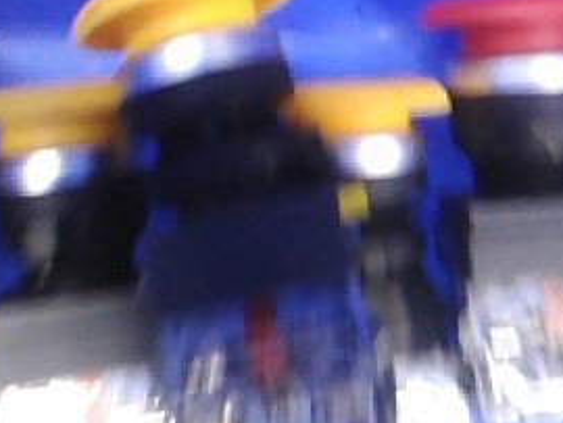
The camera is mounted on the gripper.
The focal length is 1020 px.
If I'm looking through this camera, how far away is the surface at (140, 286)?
7.3 inches
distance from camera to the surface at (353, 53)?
8.4 inches
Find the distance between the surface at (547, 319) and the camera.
7.5 inches
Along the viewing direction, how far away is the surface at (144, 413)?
7.2 inches
